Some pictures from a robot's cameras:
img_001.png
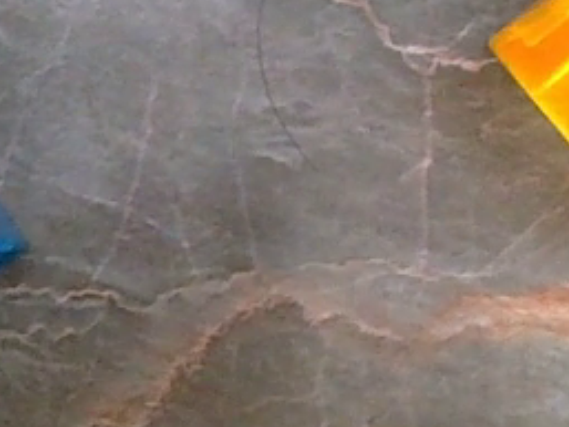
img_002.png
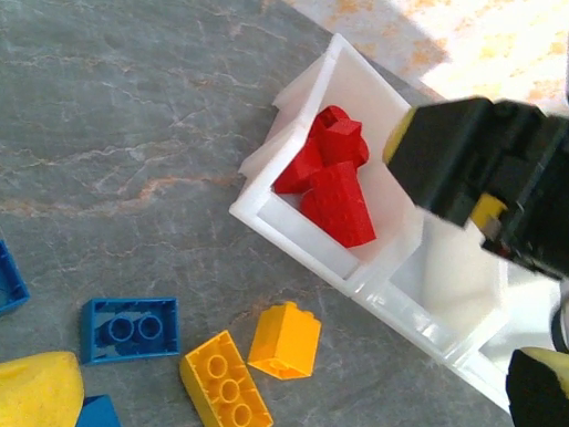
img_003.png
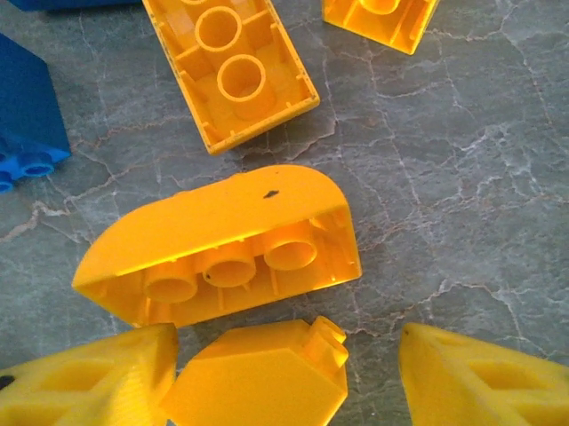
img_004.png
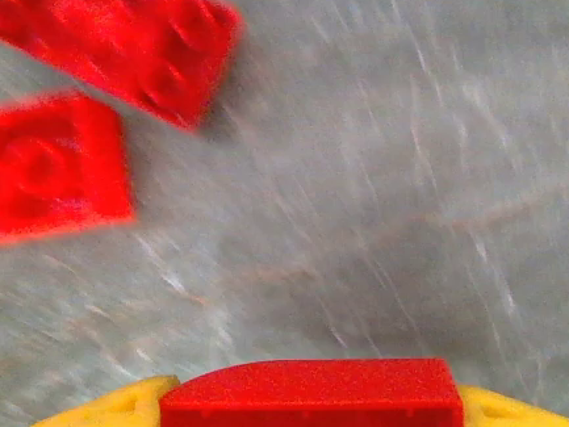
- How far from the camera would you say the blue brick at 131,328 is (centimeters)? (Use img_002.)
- 23.3 cm
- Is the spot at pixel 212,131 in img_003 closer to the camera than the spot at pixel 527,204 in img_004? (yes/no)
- yes
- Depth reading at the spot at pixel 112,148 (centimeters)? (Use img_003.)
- 11.9 cm
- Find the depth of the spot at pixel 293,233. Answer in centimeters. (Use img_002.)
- 31.1 cm
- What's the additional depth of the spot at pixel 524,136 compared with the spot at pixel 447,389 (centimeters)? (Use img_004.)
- 4.7 cm
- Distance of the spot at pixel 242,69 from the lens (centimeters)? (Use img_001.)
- 9.9 cm
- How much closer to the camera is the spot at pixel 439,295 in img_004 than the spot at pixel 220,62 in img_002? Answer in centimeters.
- 25.0 cm
